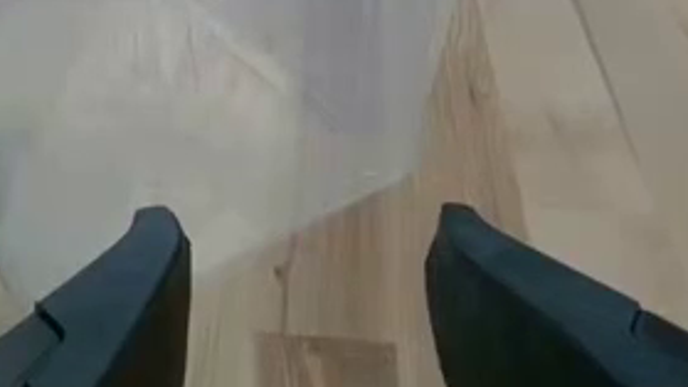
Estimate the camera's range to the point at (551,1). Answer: Roughly 0.365 meters from the viewpoint.
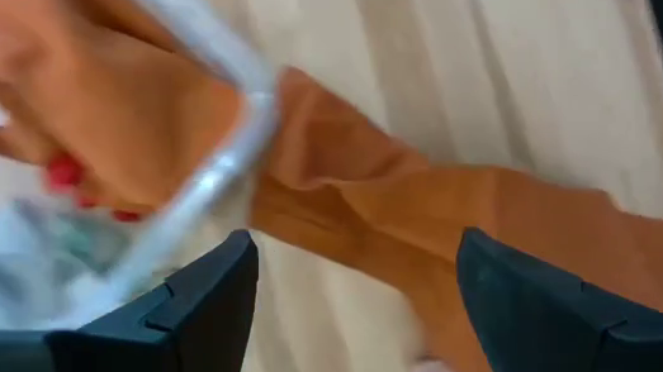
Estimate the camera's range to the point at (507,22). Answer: Roughly 0.348 meters from the viewpoint.
